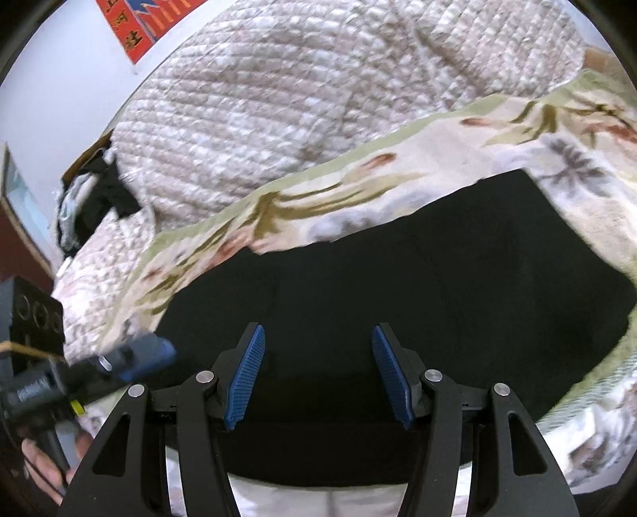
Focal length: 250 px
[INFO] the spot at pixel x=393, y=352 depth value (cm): 10
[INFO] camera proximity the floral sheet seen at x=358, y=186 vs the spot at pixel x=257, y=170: floral sheet seen at x=358, y=186
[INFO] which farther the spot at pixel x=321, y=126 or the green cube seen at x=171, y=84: not in the image
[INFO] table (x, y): no table in this image
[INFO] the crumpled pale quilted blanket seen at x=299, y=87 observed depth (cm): 38
